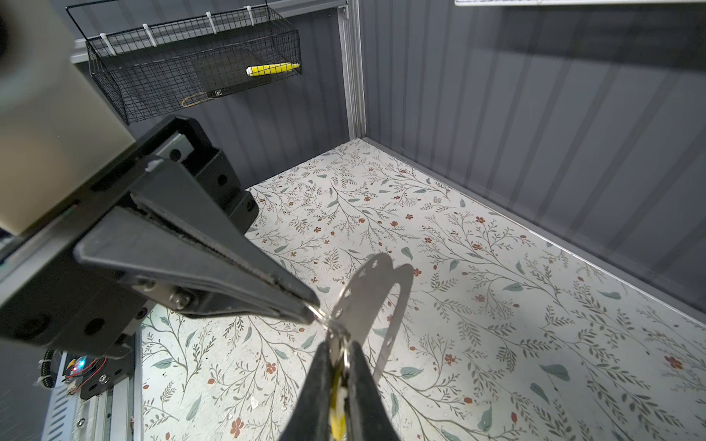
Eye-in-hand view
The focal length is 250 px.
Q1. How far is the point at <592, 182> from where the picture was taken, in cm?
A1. Approximately 41.7cm

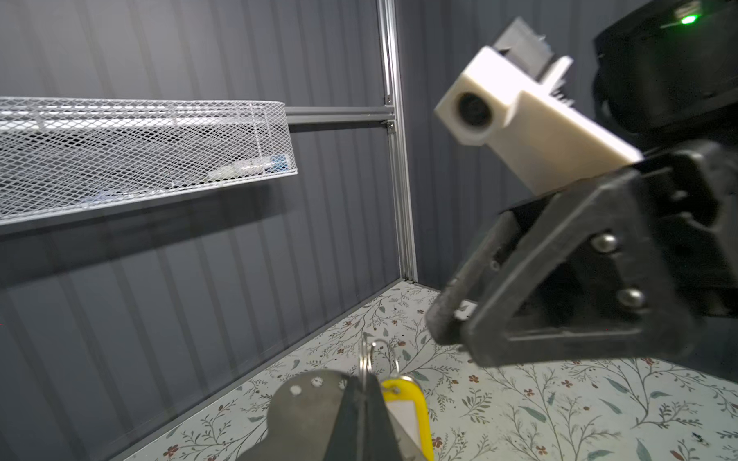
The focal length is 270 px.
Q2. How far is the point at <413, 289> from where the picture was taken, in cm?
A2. Approximately 77.3cm

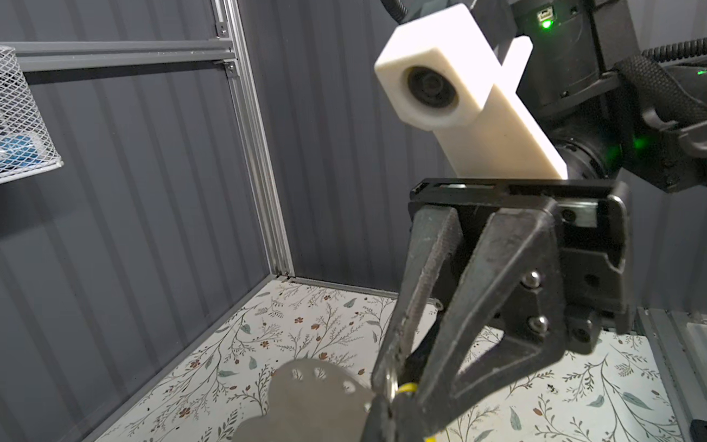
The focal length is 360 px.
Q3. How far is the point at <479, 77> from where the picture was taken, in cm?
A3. Approximately 11.5cm

